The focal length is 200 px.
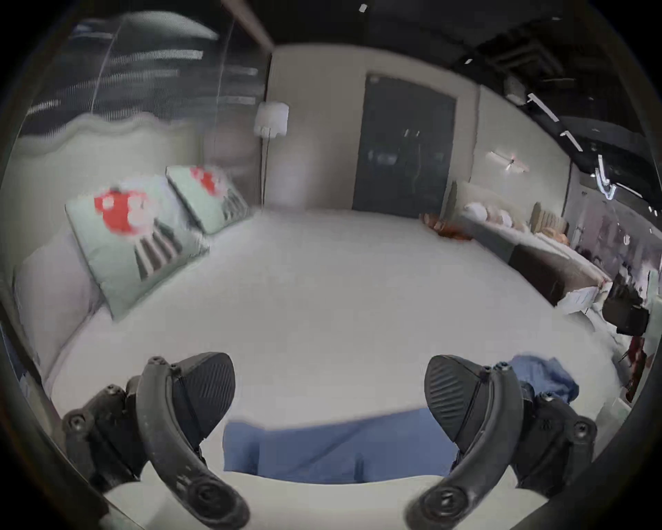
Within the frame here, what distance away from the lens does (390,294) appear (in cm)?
50.6

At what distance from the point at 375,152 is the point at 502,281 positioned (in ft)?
8.119

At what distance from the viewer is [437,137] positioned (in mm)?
2260

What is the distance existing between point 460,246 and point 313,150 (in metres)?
2.316

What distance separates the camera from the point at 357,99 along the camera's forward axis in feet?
6.797

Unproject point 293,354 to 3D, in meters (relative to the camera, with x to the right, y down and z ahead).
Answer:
(-0.068, 0.160, 0.322)

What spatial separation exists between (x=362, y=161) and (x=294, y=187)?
1.038m

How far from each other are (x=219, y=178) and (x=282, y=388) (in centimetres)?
105.2

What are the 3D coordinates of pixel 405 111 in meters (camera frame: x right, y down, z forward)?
(1.064, -2.194, 2.116)

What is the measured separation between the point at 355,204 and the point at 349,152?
2.543 feet

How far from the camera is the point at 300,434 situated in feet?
0.646

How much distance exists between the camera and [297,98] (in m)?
2.066

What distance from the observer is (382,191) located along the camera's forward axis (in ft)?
8.922

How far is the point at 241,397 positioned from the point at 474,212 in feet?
10.417

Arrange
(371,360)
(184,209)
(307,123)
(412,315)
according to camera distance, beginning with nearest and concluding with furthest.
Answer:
1. (371,360)
2. (412,315)
3. (184,209)
4. (307,123)

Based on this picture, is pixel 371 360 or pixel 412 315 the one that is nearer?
pixel 371 360

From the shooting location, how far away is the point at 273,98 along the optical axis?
2.051 m

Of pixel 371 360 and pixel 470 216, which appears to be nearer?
pixel 371 360

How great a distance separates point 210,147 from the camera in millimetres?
1283

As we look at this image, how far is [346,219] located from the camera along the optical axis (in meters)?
1.119

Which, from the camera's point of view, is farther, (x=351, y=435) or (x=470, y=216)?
(x=470, y=216)

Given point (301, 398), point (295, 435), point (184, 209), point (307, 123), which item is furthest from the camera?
point (307, 123)

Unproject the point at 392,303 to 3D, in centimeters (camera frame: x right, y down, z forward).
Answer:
(15.1, 9.8, 46.8)
